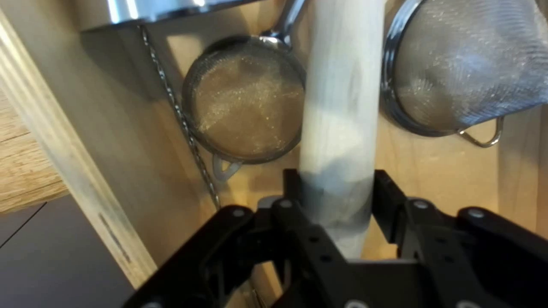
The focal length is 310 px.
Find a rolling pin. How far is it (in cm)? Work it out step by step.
Pixel: (344, 115)
Edge pixels: (302, 125), (376, 130)
Size in the image = √((376 - 302)² + (130 - 125)²) = 74 px
True size ≈ 3.5 cm
Distance from the camera = focal length × true size / size in the image = 310 × 3.5 / 74 = 14.7 cm
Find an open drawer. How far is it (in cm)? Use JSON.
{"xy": [64, 146], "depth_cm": 9.7}
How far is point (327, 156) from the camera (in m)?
0.144
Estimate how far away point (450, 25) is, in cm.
16.8
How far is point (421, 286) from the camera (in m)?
0.086
